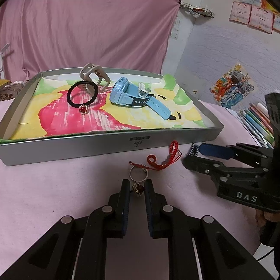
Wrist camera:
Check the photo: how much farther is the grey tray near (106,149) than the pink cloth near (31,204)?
My estimate is 5.6 centimetres.
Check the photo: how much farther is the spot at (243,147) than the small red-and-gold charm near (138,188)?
My estimate is 3.9 centimetres.
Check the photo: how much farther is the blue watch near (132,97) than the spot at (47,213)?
My estimate is 12.5 centimetres.
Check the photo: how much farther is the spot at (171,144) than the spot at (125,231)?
My estimate is 10.8 centimetres.
